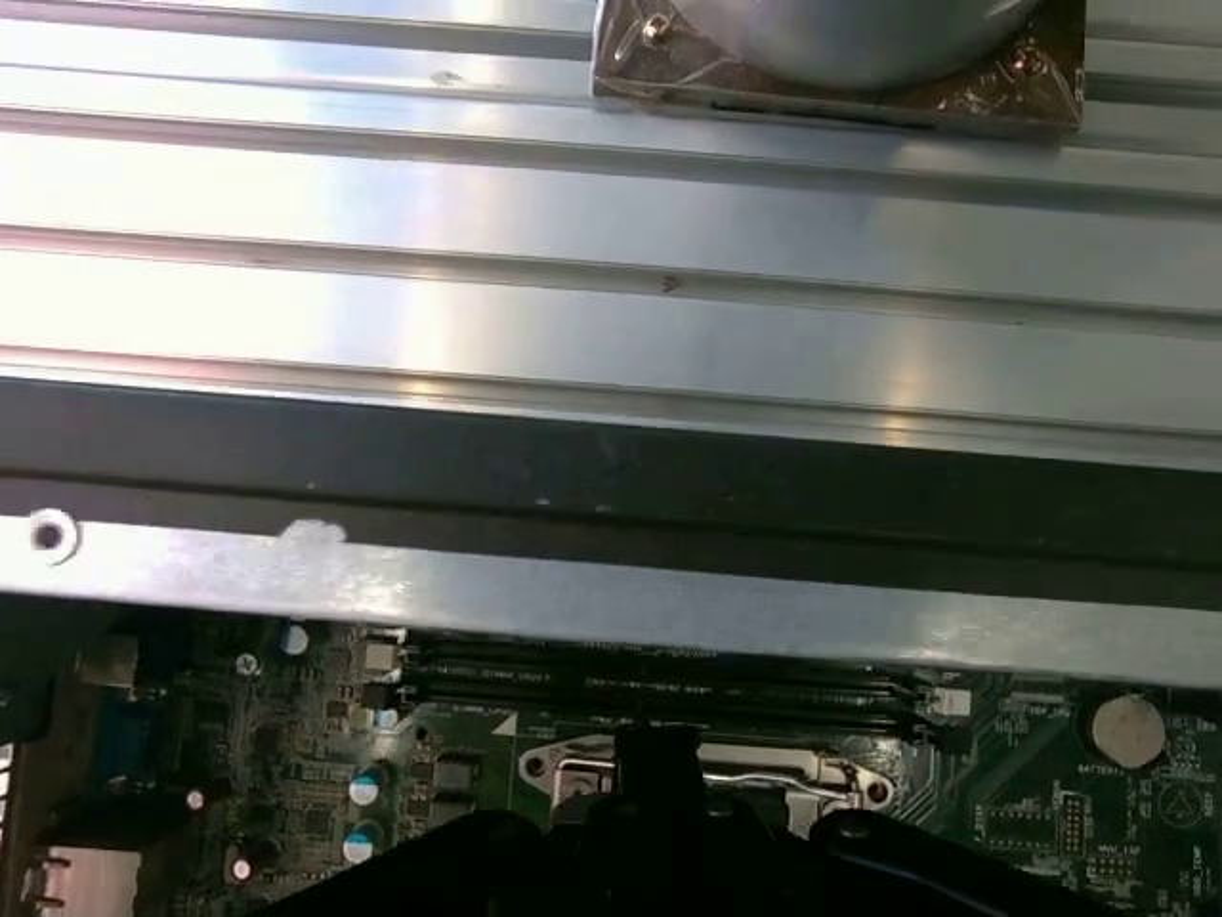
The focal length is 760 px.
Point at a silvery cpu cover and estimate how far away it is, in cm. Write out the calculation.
Position in the image: (961, 65)
Opposite edges: (594, 67), (1081, 67)
Apparent span = 1081 − 594 = 487 px
True span ≈ 15.6 cm
Depth = focal length × true span ÷ apparent span = 760 × 15.6 ÷ 487 = 24.3 cm
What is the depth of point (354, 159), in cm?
24.7
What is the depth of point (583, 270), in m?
0.247
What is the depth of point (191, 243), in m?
0.244
